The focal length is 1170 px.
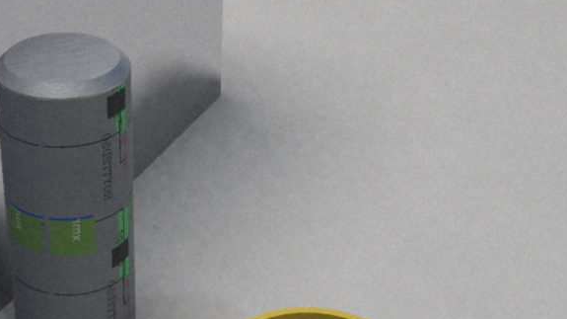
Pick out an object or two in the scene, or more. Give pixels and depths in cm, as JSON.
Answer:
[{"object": "can", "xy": [68, 192], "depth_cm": 45.1}]

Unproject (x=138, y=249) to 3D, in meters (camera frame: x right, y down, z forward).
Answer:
(-0.071, 0.044, 0.573)

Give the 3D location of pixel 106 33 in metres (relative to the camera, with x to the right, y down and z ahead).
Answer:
(-0.085, -0.060, 0.557)

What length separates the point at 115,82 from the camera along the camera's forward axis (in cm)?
44.1

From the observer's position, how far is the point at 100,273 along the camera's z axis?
476 mm

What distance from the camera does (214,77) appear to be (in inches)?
27.47

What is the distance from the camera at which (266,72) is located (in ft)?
2.441

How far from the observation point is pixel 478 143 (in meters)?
0.679

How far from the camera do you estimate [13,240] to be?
475 mm

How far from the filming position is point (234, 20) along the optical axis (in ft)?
2.660

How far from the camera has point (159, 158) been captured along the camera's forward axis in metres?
0.647
